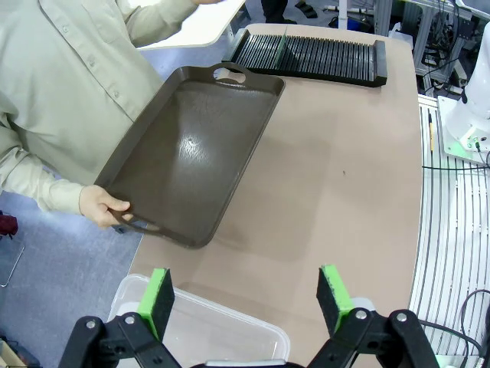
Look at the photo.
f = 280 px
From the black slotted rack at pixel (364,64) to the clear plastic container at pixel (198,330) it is 79.4 cm.
